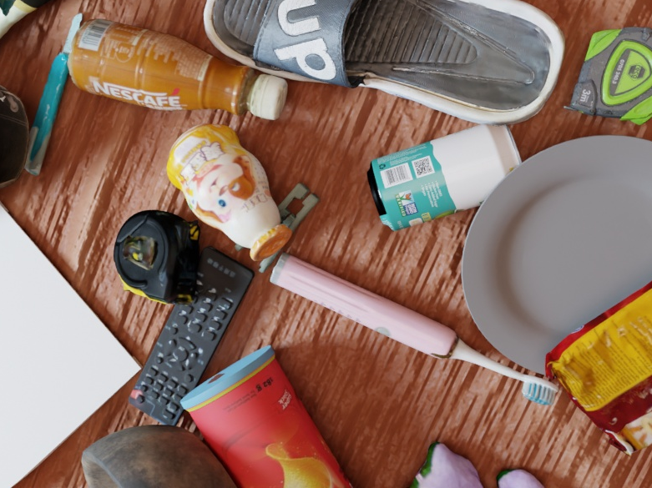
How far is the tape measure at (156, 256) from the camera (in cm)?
60.2
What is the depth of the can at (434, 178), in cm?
54.7
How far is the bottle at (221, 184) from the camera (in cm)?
57.4
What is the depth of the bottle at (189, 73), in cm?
59.1
